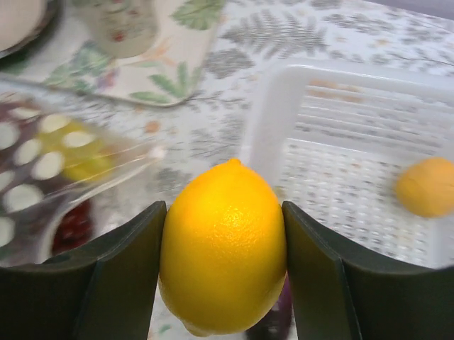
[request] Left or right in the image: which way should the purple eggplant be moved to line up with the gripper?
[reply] left
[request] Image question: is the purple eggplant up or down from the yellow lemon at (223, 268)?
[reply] down
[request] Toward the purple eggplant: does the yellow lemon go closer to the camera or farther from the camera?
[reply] farther
